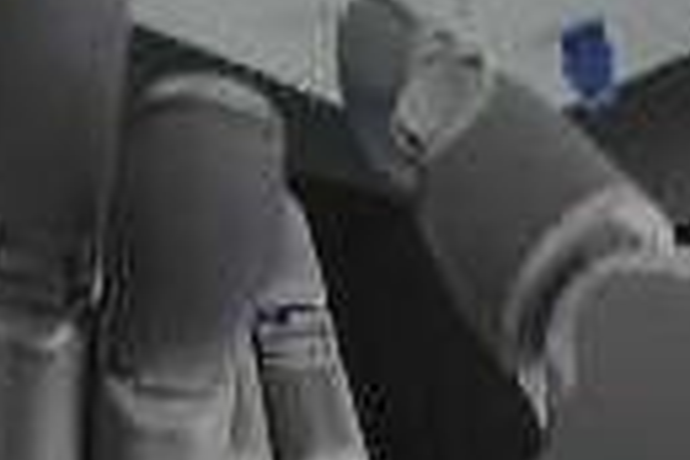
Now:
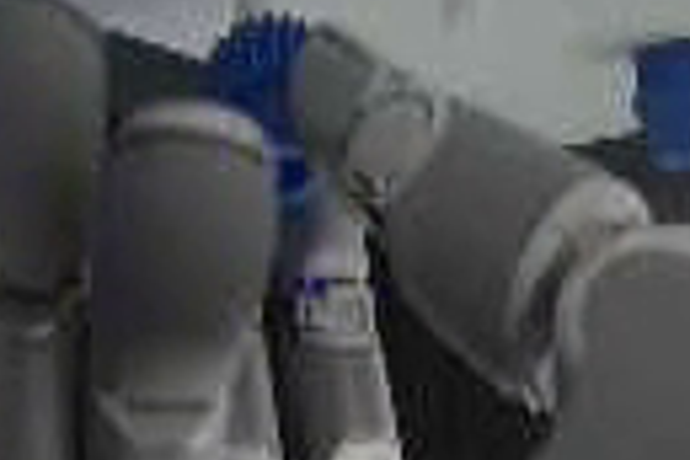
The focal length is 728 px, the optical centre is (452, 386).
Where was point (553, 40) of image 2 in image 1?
[515, 38]
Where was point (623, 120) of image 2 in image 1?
[565, 87]
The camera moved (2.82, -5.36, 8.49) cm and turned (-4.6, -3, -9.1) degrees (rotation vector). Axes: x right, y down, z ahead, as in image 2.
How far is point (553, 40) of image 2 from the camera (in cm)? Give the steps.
In image 1: (515, 38)
Lens distortion: too large to triangulate
Estimated depth ≈ 17.0 cm
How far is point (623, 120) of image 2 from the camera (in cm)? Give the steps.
In image 1: (565, 87)
Lens distortion: too large to triangulate
Estimated depth ≈ 23.6 cm
